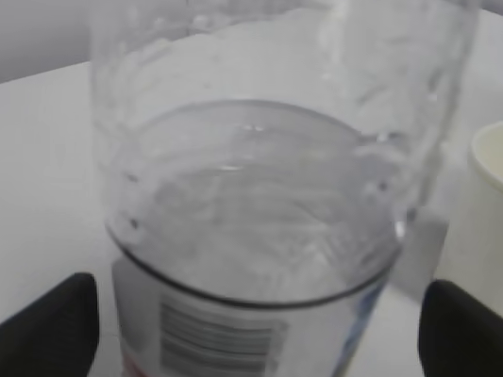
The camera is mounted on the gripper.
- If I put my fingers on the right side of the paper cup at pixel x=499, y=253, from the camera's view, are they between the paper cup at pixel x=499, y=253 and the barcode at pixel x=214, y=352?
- no
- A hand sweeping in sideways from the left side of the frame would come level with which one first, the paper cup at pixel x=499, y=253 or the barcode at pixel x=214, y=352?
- the barcode
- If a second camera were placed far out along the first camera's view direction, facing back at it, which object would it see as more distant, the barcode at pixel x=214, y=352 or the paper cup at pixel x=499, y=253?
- the barcode
